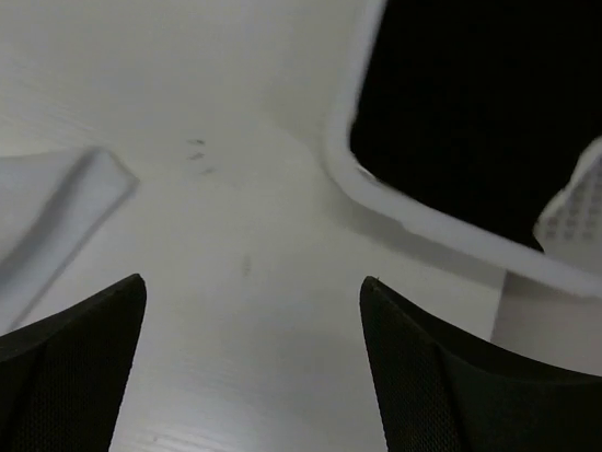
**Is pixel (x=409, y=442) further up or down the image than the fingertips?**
down

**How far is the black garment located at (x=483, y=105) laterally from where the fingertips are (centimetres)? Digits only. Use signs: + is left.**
-15.8

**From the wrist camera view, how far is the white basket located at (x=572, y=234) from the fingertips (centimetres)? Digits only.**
30.6

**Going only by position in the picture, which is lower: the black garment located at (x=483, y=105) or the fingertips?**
the fingertips

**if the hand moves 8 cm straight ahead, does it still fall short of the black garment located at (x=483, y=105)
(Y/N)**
Y

